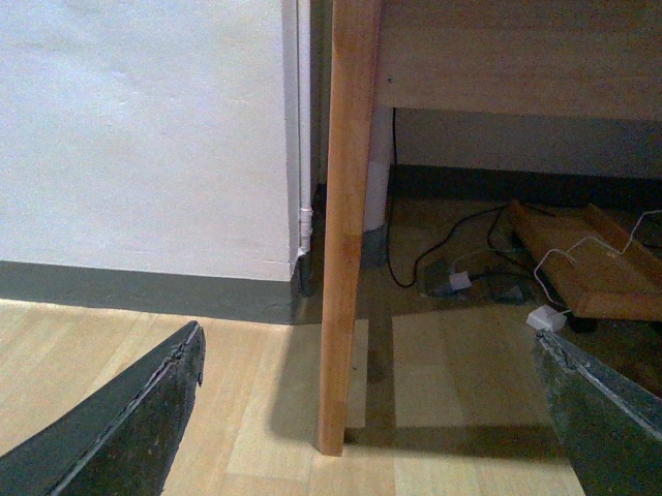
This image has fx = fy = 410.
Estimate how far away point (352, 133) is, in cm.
34.7
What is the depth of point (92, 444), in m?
0.063
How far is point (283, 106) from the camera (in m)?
0.636
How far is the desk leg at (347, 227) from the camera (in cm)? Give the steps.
True size ≈ 3.5 cm
Edge pixels: (326, 226), (364, 228)
Apparent size = √((364 − 326)² + (228 − 226)²) = 38 px
Distance = focal length × true size / apparent size = 410 × 3.5 / 38 = 37.8 cm
